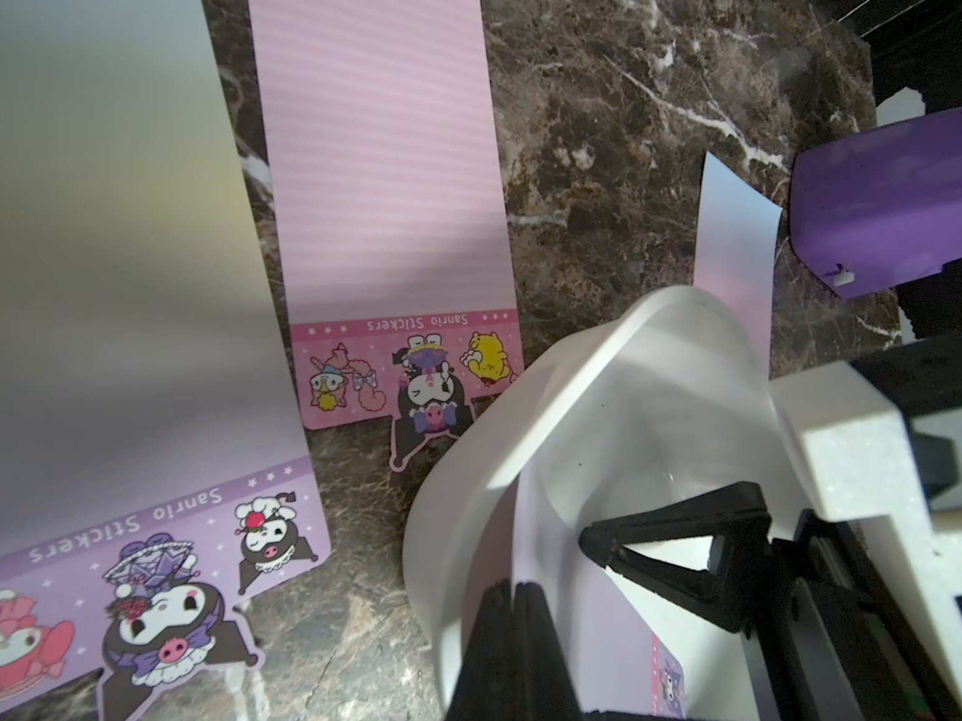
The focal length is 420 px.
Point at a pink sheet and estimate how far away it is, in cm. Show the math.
Location: (387, 214)
Opposite edges: (279, 242), (505, 214)
Apparent size = √((505 - 279)² + (242 - 214)²) = 228 px
Real size ≈ 9.4 cm
Depth = focal length · real size / apparent size = 420 · 9.4 / 228 = 17.3 cm
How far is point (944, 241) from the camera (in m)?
0.289
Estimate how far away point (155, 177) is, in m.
0.127
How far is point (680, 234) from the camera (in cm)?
26.1
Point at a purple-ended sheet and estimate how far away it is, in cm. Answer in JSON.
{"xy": [108, 423], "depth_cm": 11.8}
